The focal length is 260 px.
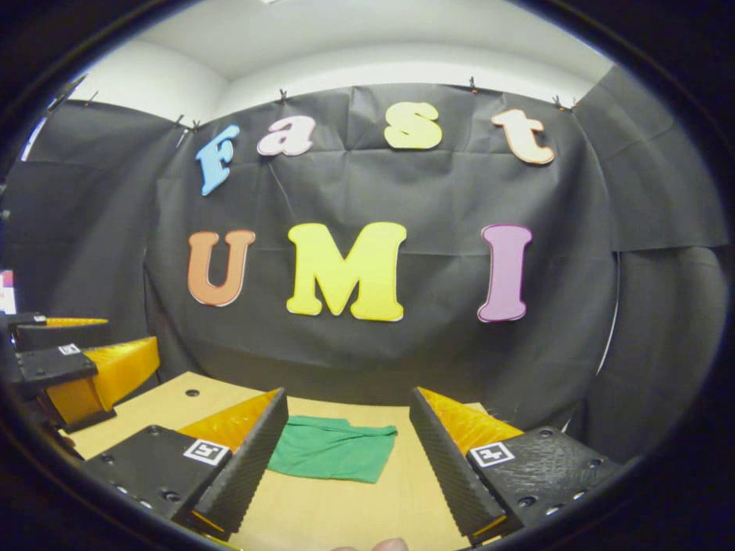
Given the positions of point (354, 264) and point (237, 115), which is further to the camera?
point (237, 115)

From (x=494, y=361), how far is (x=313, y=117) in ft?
3.930

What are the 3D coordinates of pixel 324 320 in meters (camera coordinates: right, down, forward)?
(-0.126, 0.149, 0.719)

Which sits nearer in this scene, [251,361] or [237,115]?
[251,361]

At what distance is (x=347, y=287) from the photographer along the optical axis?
0.715m

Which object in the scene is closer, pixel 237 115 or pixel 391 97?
pixel 391 97

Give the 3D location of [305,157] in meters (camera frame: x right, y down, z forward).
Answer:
(-0.210, -0.471, 0.774)

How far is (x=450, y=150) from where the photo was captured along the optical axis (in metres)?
0.722

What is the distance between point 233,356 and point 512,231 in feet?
3.280

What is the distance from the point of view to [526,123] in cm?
64.8

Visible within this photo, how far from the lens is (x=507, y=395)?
649 mm

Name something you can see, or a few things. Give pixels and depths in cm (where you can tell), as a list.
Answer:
- folded shirt [331,449]: 47.3 cm
- table [336,512]

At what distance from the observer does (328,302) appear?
2.365 feet

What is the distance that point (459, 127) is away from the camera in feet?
2.361

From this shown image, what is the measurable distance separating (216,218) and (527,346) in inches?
46.42

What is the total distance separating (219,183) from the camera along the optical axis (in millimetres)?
822

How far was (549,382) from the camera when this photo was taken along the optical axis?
58.7 centimetres

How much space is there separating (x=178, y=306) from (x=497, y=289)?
1105mm
